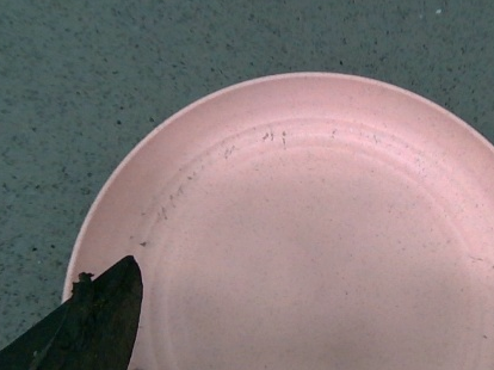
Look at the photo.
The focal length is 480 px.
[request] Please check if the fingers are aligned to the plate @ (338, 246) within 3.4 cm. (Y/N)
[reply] N
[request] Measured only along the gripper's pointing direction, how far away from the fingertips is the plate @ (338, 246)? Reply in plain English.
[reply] The approach-axis offset between the TCP and the plate @ (338, 246) is 0.12 m.
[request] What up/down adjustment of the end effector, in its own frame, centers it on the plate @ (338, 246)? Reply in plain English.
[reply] In the gripper frame, the vertical correction needed to align with the plate @ (338, 246) is 0.08 m down.
